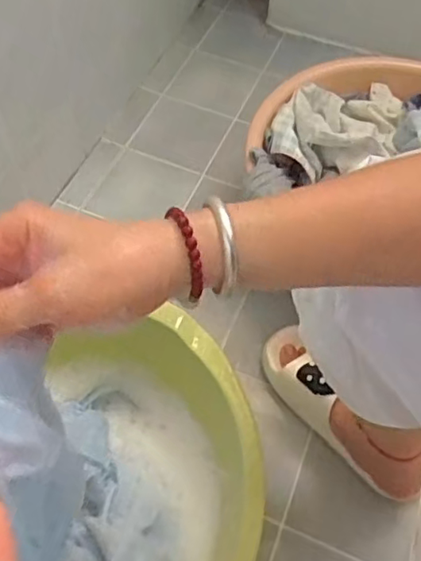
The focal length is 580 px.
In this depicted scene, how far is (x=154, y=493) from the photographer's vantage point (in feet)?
2.223

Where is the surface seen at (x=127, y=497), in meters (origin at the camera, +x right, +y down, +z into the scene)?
(-0.089, 0.232, 0.671)

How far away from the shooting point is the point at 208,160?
1054 mm

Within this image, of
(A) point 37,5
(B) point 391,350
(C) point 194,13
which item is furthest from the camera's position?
(C) point 194,13

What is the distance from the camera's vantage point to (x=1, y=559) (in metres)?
0.239

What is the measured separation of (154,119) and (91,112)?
11.9cm

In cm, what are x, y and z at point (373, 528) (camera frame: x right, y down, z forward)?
(19.7, 29.4, 73.3)

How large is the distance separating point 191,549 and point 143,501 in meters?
0.071

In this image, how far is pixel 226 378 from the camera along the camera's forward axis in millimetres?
639

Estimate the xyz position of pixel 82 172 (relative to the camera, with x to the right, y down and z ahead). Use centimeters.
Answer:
(-22.6, -19.3, 100.8)

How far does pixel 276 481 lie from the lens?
29.99 inches

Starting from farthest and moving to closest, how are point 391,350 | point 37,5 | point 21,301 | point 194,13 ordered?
point 194,13, point 37,5, point 391,350, point 21,301

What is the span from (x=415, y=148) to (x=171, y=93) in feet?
2.089

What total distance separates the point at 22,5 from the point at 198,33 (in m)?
0.569

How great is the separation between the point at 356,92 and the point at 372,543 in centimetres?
67.4

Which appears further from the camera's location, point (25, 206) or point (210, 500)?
point (210, 500)

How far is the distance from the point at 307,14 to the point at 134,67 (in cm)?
47.2

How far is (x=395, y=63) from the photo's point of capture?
92.2 cm

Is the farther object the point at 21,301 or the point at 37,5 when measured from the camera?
the point at 37,5

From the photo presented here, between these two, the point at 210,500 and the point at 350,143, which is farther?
the point at 350,143

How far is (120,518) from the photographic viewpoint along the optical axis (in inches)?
25.85

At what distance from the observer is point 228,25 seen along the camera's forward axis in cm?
126.6

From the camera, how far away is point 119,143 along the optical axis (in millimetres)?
1041
